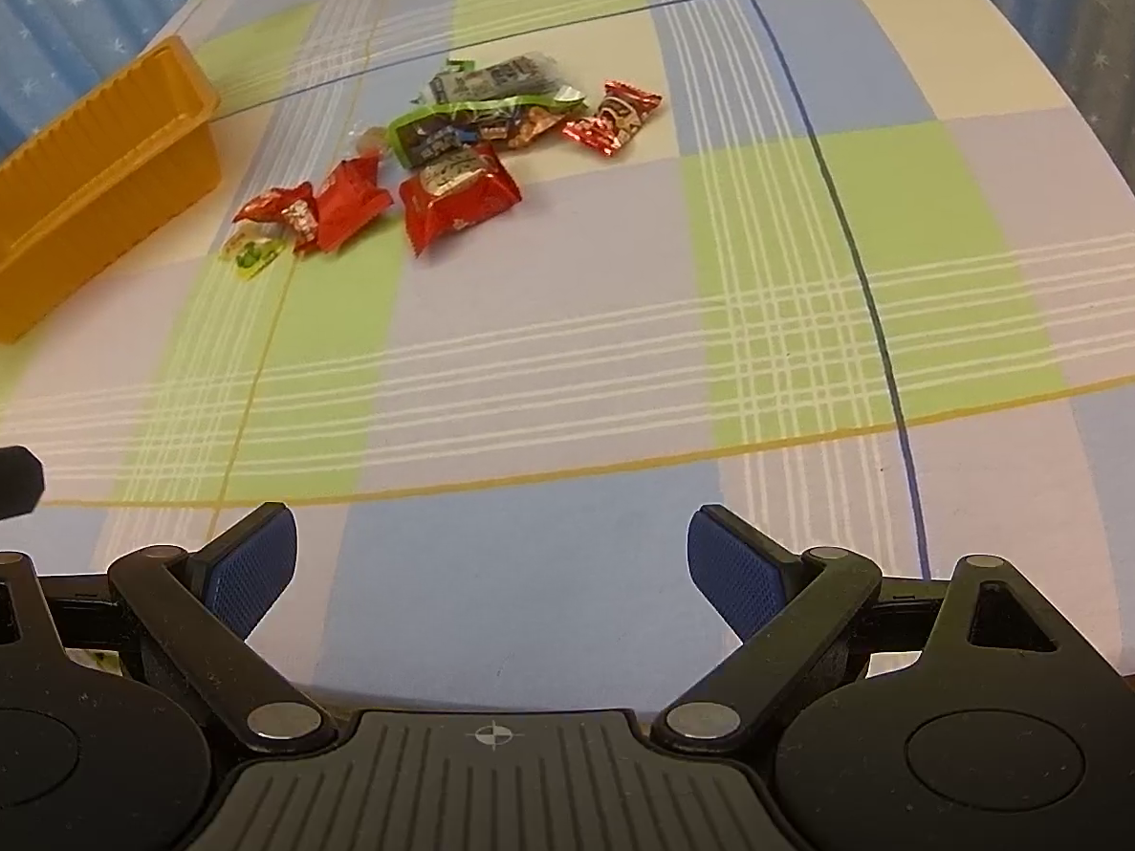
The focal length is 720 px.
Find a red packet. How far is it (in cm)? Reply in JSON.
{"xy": [465, 188], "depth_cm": 35.5}
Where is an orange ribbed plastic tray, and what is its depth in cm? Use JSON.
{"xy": [51, 197], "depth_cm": 55.5}
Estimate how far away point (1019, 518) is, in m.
0.198
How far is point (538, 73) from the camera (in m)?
0.404
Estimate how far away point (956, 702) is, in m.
0.052
